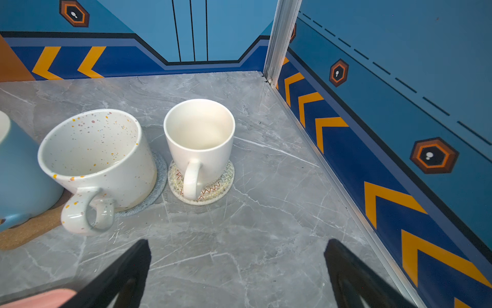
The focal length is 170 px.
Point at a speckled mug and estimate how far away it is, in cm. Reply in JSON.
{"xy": [94, 154], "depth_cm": 23.0}
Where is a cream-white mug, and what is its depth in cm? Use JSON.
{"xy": [198, 121], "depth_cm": 24.2}
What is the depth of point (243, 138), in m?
0.346
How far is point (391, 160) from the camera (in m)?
0.274
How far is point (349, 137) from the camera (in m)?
0.338
